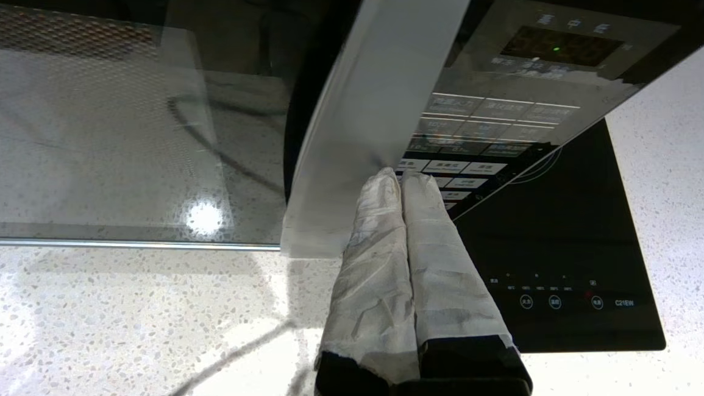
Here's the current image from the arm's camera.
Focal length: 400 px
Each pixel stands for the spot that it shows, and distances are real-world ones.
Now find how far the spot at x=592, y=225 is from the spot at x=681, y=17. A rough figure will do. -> 12 inches
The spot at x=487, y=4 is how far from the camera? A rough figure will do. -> 5 inches
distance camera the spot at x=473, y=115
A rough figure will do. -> 7 inches
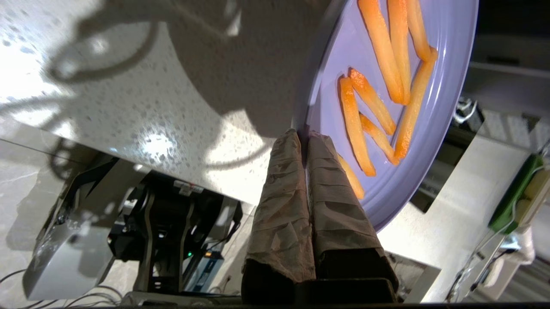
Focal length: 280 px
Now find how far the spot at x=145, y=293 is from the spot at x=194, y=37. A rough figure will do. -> 30 inches
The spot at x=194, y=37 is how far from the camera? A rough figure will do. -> 7 inches
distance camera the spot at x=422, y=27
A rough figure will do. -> 7 inches
